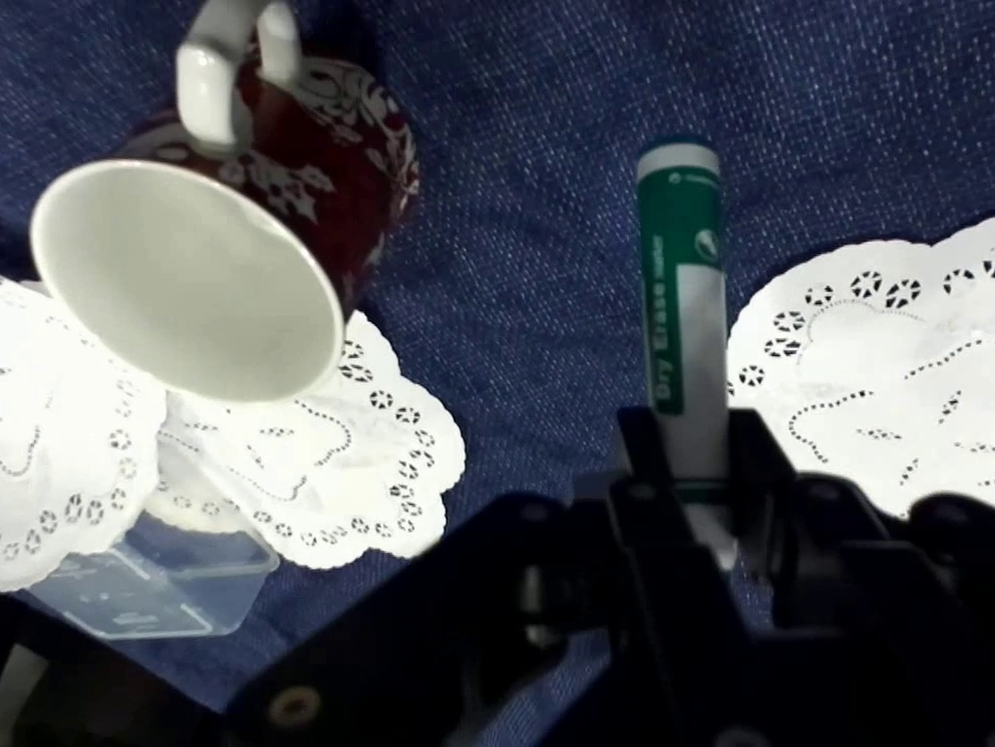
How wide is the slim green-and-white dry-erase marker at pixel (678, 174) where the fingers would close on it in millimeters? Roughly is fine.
17 millimetres.
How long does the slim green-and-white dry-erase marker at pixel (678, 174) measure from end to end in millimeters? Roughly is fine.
79 millimetres.
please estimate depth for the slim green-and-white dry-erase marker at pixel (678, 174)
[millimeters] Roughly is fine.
167 millimetres.
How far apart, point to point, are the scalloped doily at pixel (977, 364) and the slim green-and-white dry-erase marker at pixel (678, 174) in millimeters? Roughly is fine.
229 millimetres.
